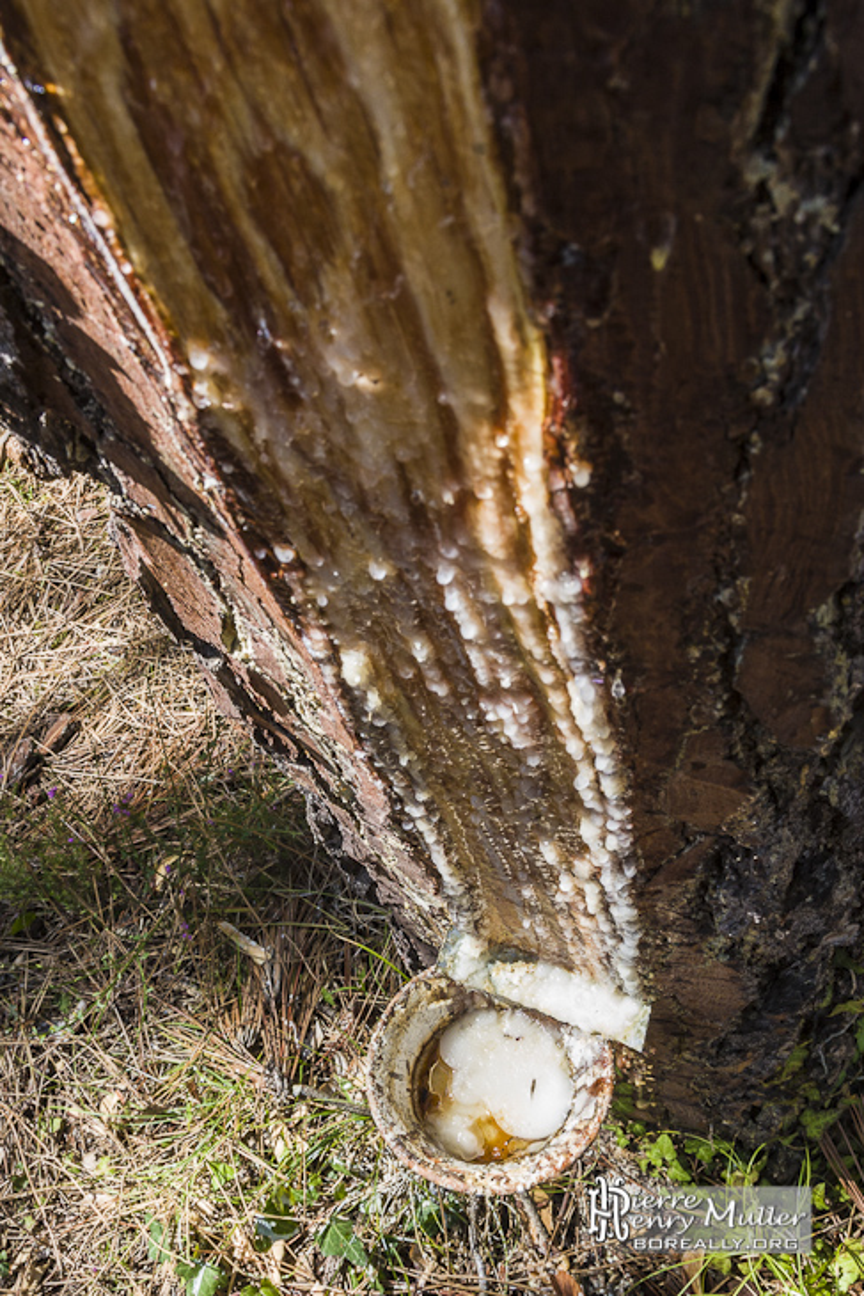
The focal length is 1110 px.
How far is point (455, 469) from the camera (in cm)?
40.8
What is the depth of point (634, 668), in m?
0.447
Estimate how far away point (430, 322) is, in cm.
37.5
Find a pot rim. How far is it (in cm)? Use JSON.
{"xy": [414, 1131], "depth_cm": 64.6}
